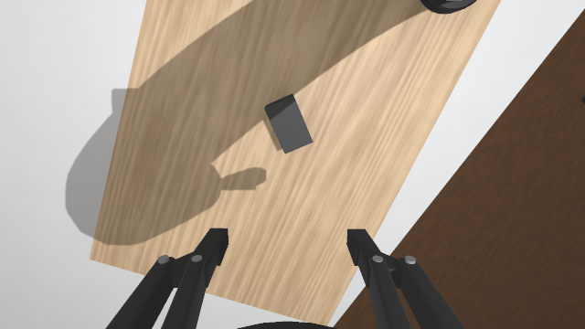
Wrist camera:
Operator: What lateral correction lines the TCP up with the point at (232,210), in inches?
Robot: Should be 3.5 inches to the left.
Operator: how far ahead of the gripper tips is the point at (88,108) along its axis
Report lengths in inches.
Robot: 10.5 inches forward.
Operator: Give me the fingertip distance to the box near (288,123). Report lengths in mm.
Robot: My estimate: 233 millimetres.
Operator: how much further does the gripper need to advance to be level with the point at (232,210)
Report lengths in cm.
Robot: That'd be 27.6 centimetres.
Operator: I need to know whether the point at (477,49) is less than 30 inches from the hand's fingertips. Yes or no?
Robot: Yes.
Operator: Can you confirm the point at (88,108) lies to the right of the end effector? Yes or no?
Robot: No.
